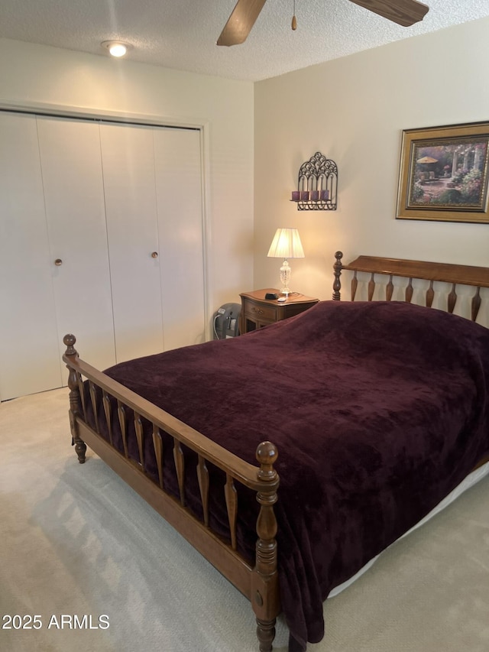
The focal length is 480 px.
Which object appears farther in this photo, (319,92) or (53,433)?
(319,92)

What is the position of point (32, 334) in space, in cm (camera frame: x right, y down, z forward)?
(-156, 6, 352)

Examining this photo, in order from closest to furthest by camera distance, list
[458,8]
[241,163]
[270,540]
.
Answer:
[270,540] → [458,8] → [241,163]

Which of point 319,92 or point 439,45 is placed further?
point 319,92

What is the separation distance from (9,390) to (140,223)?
1616mm

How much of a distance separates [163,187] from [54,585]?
9.83ft

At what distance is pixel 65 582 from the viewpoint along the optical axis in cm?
187

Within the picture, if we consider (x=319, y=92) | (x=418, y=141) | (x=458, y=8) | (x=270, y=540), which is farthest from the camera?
(x=319, y=92)

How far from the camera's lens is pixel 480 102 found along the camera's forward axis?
8.87ft

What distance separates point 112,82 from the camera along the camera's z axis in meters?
3.50

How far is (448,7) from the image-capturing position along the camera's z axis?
8.07 feet

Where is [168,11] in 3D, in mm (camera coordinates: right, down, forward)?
(-410, -1692, 2580)

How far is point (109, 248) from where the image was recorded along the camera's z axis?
3.77 m

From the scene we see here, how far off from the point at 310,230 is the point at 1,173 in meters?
2.28

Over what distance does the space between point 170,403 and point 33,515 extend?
877 mm

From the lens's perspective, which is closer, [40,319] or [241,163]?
[40,319]

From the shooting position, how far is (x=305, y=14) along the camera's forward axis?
2.58 metres

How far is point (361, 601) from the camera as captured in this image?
5.82 feet

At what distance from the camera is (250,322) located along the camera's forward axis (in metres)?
4.09

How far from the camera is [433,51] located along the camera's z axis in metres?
2.86

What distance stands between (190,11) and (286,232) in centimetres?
158

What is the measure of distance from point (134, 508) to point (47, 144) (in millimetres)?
2545

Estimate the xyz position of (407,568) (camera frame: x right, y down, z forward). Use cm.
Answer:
(66, 97, 192)
